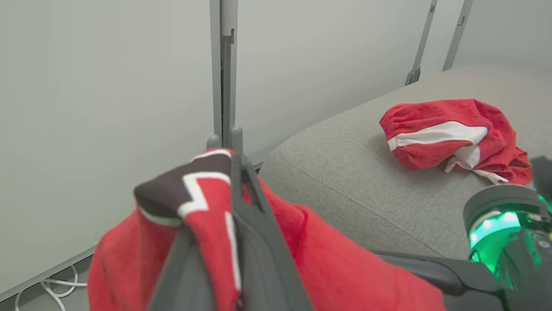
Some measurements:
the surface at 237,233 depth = 2.9 inches
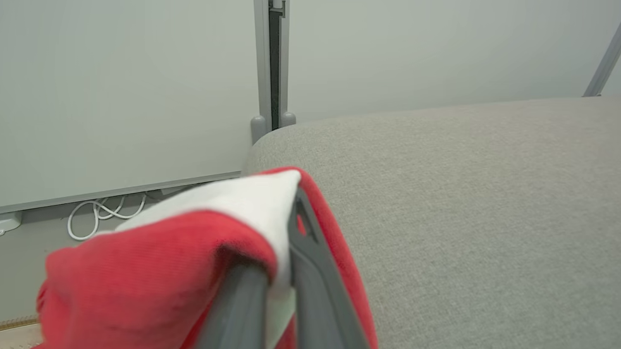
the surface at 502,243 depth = 11.1 inches
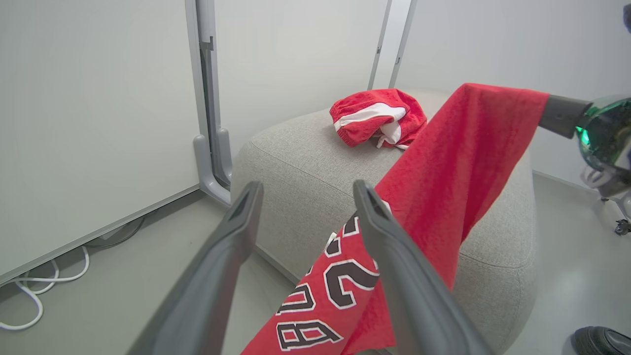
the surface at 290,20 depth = 30.8 inches
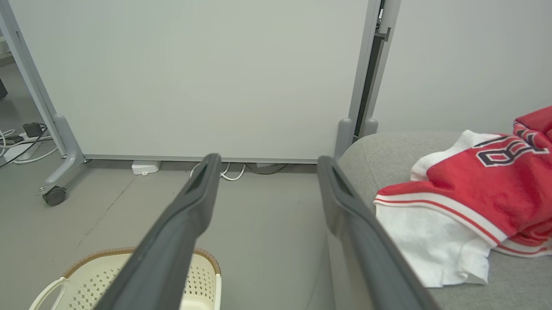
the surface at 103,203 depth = 30.4 inches
